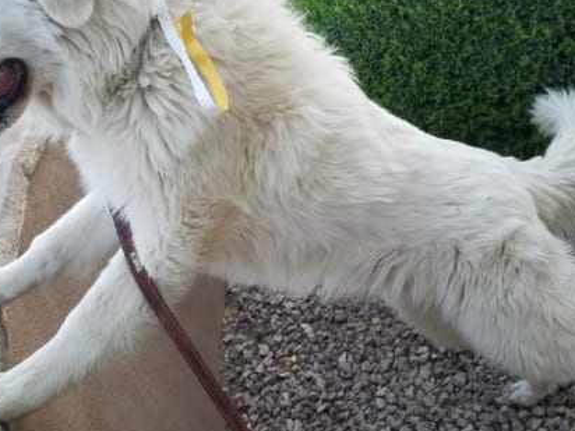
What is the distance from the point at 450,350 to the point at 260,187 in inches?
49.6

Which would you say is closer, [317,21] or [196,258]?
[196,258]

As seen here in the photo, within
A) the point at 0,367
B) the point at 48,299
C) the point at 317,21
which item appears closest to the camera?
the point at 0,367

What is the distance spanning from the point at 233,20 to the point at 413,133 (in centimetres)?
67

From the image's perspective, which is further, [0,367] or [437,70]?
[437,70]

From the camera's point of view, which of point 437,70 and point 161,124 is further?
point 437,70

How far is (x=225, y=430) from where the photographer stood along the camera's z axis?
10.6ft

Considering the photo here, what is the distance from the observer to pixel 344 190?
7.64 ft

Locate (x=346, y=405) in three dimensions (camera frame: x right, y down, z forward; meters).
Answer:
(0.23, 0.73, 3.13)

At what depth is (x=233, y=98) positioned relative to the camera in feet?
7.39

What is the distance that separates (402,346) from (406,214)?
1.05m

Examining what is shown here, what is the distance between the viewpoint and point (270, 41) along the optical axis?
2.35m

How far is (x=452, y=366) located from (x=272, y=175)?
1.29m

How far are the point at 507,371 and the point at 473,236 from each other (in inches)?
22.5

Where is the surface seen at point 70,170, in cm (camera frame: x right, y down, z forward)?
(-89, -18, 334)

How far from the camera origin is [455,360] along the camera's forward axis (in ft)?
10.3

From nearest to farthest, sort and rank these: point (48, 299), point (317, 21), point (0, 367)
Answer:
point (0, 367), point (48, 299), point (317, 21)

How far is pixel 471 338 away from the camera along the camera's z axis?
101 inches

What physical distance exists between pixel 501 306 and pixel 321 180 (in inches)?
25.9

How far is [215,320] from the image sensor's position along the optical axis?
3.71 m

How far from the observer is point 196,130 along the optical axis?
7.14ft

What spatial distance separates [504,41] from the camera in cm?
297

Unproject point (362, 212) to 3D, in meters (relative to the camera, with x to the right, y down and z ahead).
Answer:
(0.22, -0.01, 2.35)
